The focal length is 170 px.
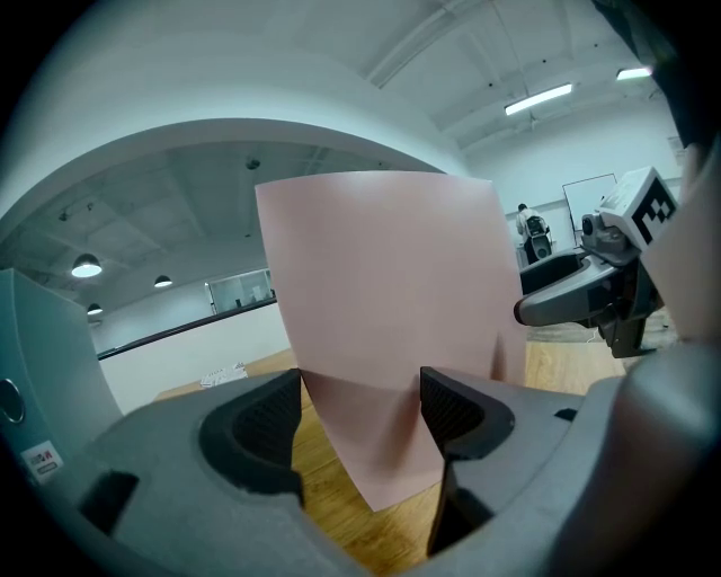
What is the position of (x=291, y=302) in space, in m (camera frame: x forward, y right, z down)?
(0.084, -0.035, 0.008)

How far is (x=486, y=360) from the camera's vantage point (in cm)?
10.7

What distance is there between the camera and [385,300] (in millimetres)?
95

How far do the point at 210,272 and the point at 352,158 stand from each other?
5.17 meters

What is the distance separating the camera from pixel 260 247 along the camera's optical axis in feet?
17.17

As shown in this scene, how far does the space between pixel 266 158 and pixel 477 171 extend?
171.10 inches

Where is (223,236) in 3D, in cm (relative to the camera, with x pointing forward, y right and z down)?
(442.5, -431.7, -160.8)

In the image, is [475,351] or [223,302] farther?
[223,302]

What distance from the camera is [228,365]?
577 mm

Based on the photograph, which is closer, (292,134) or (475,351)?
(475,351)

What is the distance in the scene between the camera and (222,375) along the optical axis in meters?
0.45

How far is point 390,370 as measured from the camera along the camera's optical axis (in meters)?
0.09

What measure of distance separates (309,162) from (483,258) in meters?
3.92

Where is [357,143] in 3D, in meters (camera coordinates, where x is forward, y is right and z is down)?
(1.274, -0.019, -1.301)

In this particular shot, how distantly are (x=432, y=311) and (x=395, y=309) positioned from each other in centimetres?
2.5

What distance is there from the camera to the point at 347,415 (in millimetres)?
83

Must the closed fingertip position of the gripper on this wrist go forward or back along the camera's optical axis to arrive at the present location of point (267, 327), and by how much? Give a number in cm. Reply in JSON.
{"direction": "forward", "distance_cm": 58.4}

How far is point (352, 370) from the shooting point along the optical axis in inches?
3.49

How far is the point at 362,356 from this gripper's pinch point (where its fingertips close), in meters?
0.03

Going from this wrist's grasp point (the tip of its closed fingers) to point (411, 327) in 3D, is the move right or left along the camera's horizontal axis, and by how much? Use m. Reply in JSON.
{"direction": "right", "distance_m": 0.023}

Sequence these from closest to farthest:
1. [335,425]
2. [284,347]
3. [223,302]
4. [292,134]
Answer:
[335,425]
[284,347]
[292,134]
[223,302]

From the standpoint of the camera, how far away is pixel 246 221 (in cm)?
418.1

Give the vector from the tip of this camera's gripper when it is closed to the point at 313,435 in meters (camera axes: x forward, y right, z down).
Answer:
(0.128, -0.089, 0.210)

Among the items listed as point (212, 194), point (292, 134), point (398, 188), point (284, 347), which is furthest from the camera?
point (212, 194)

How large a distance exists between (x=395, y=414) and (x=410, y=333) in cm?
5.2

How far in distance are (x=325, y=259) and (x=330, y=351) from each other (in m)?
0.05
